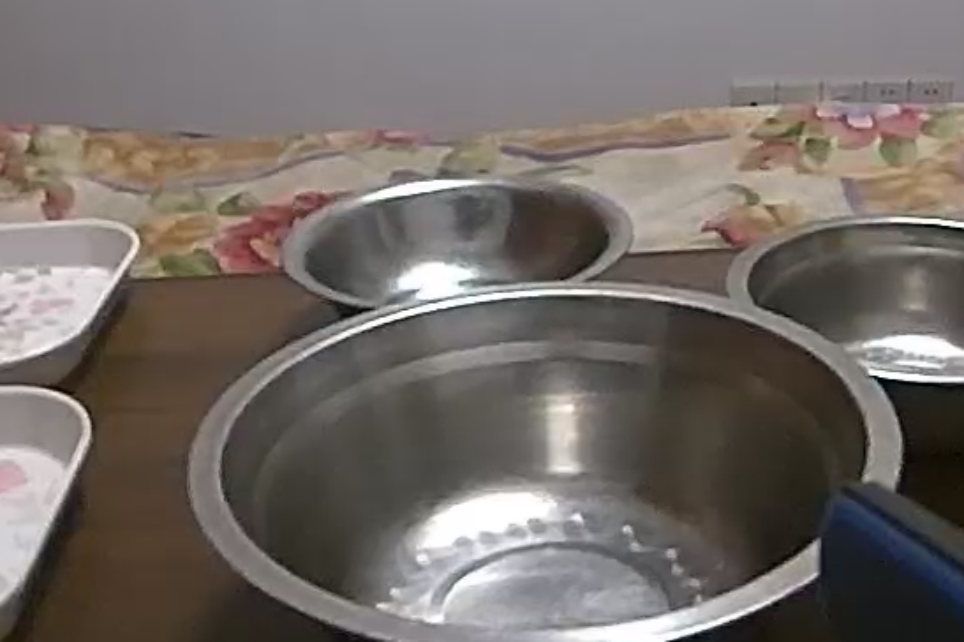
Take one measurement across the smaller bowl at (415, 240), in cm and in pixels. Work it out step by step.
True size ≈ 12.5 cm
Edge pixels: (283, 261), (624, 215)
Size in pixels = √((624 − 283)² + (261 − 215)²) = 344 px
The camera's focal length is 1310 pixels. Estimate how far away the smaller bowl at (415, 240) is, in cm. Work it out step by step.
Depth = focal length × true size / size in pixels = 1310 × 12.5 / 344 = 47.6 cm
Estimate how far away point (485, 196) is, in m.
0.507
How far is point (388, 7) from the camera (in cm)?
216.2
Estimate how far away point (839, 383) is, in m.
0.303
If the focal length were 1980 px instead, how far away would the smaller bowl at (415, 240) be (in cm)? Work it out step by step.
Depth = focal length × true size / size in pixels = 1980 × 12.5 / 344 = 71.9 cm
